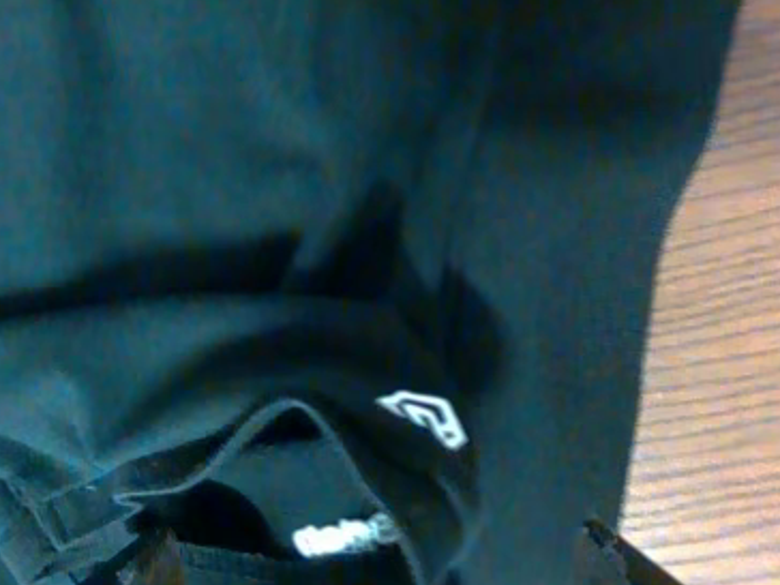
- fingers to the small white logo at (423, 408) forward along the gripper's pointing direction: 58 mm
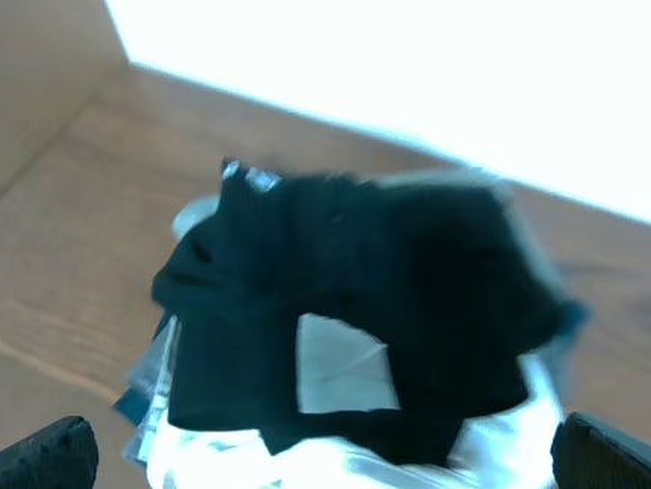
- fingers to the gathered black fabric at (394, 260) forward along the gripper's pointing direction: 202 mm
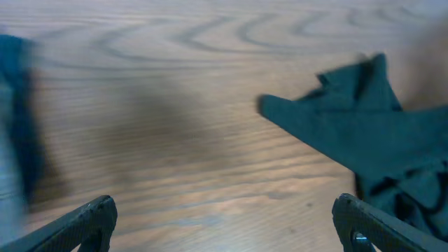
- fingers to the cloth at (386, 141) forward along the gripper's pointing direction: 200 mm
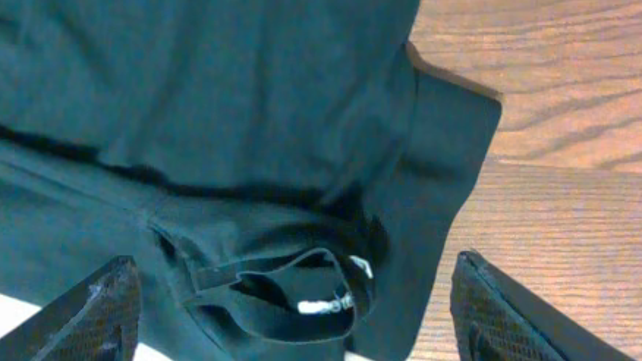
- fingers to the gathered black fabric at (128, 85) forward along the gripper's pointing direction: 250 mm
